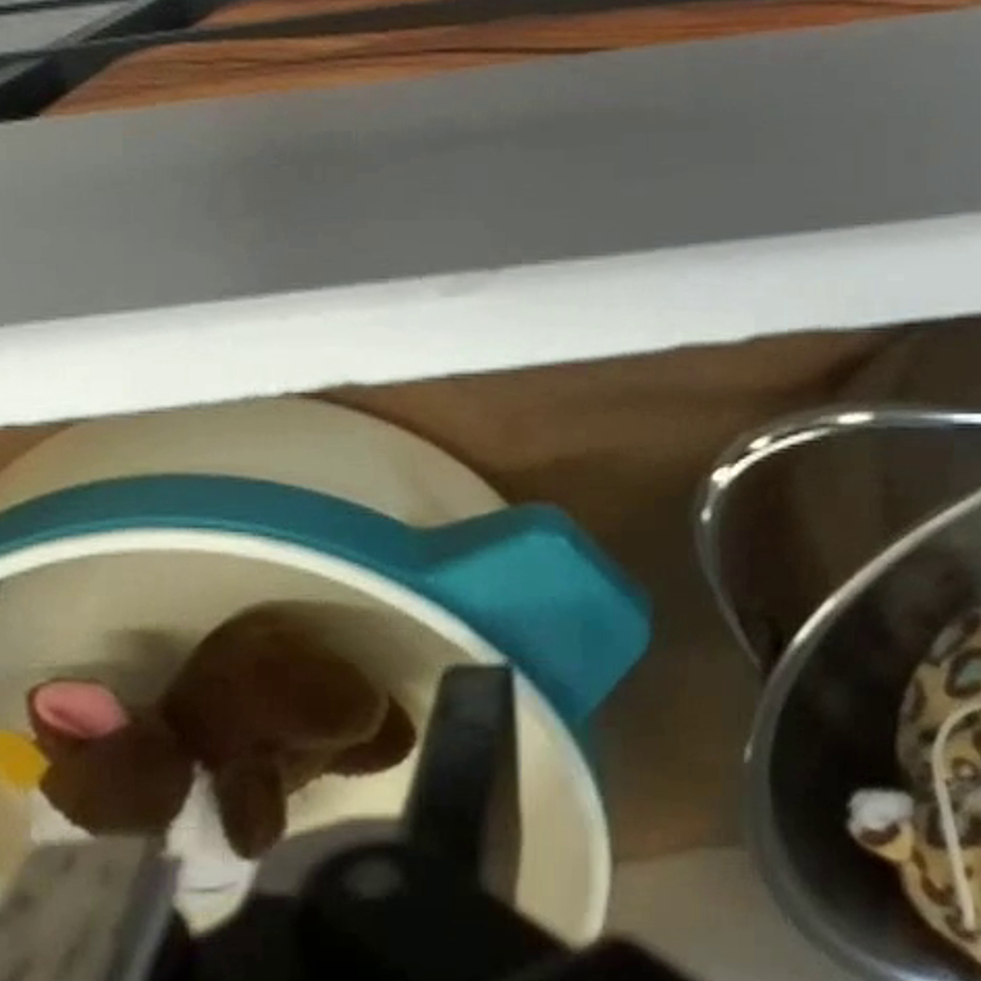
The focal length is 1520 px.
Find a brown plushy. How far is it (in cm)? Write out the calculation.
Position in the image: (277, 716)
Edge pixels: (53, 804), (378, 688)
Apparent span = √((378 - 53)² + (804 - 688)²) = 345 px
True span ≈ 5.6 cm
Distance = focal length × true span / apparent span = 1520 × 5.6 / 345 = 24.7 cm
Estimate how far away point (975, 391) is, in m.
0.225
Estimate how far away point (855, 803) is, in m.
0.260
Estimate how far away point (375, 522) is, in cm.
22.3
